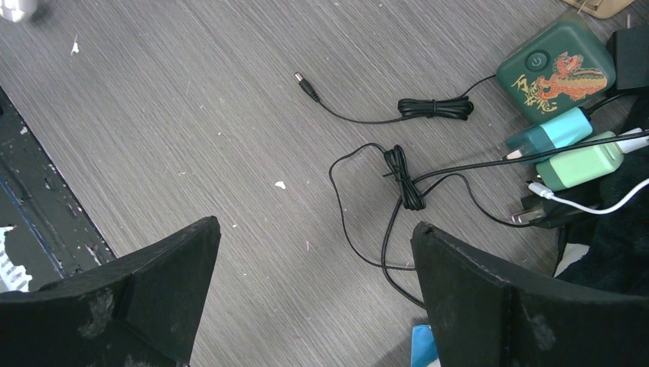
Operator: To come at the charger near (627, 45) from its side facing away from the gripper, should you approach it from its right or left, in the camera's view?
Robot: Right.
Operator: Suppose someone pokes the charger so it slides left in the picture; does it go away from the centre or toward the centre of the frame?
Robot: Toward the centre.
